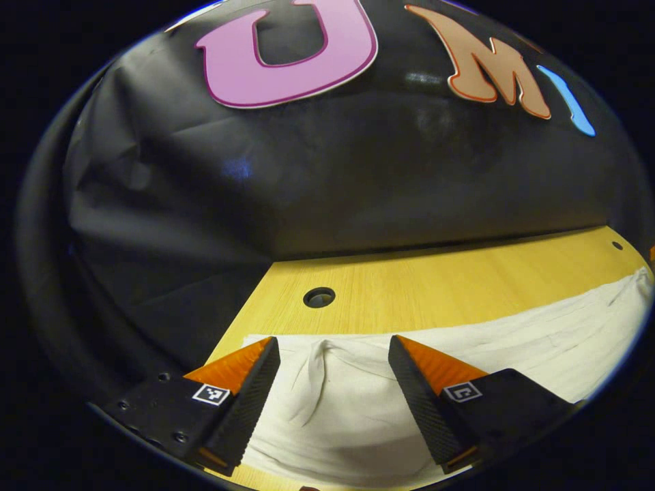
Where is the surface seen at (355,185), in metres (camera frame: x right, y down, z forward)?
(0.043, -0.105, 0.321)

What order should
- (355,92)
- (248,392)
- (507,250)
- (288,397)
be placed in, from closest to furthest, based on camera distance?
1. (248,392)
2. (288,397)
3. (355,92)
4. (507,250)

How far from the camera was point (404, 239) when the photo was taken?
37.1 centimetres

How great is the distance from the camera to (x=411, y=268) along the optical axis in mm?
366

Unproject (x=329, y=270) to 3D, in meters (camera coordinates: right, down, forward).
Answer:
(0.004, 0.054, 0.410)

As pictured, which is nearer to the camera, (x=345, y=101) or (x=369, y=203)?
(x=345, y=101)

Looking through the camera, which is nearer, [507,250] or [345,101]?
[345,101]

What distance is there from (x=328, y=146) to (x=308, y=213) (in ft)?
0.426

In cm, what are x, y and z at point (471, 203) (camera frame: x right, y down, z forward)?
(24.9, -8.4, 31.3)

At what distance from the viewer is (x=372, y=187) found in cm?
32.1

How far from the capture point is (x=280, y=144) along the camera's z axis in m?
0.288

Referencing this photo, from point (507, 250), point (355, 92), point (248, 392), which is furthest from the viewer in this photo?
point (507, 250)

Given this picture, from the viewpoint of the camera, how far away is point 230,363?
0.100m

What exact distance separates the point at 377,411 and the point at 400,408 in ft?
0.070

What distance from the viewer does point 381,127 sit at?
10.35 inches

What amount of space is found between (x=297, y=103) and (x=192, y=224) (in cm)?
30.3

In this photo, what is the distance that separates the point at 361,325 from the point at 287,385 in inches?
5.32

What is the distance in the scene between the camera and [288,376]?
0.648ft

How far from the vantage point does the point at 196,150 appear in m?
0.289

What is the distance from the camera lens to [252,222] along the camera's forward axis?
377mm

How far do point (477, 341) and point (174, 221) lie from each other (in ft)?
1.731

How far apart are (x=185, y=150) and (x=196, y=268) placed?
10.29 inches

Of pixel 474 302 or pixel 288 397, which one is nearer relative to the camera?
pixel 288 397
